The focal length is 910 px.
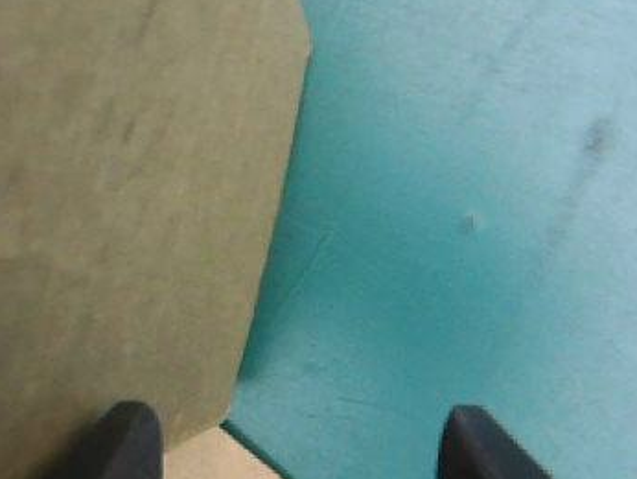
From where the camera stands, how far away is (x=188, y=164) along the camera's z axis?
0.14m

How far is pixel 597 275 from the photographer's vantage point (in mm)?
231

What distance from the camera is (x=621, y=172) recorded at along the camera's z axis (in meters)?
0.23

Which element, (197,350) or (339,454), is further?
(339,454)

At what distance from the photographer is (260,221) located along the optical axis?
0.22m

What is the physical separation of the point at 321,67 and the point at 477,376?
0.09m

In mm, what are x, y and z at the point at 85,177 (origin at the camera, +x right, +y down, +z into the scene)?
(-27, -7, 105)

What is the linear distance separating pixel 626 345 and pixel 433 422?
0.171ft

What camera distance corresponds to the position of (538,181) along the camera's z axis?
9.07 inches

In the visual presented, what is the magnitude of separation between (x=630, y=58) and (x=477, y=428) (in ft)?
0.47

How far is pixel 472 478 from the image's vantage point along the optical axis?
0.332 ft

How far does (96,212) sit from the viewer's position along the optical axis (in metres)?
0.11

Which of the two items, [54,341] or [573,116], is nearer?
[54,341]

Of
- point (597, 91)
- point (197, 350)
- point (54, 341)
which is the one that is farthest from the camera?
point (597, 91)

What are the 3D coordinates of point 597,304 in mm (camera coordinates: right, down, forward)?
(70, 16, 231)

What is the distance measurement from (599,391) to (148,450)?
0.15 meters

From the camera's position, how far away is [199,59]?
0.14 metres
